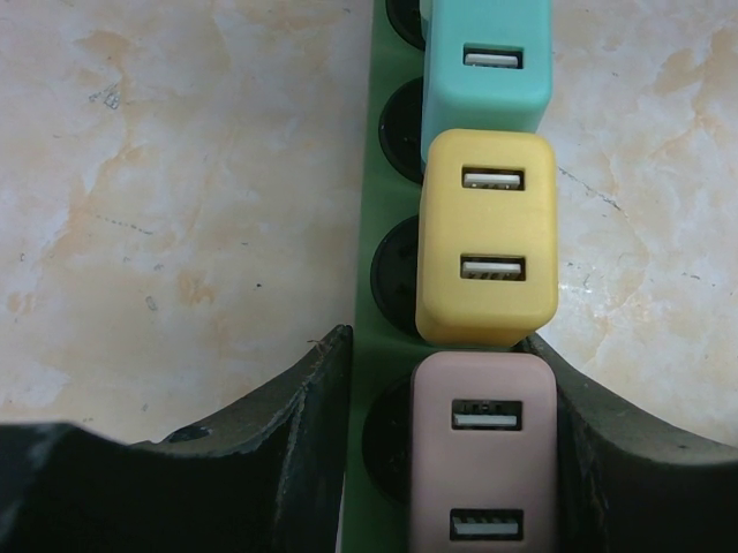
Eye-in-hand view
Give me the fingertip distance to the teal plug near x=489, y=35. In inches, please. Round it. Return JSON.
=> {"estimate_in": 3}
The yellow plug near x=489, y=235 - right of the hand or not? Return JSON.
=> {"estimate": true}
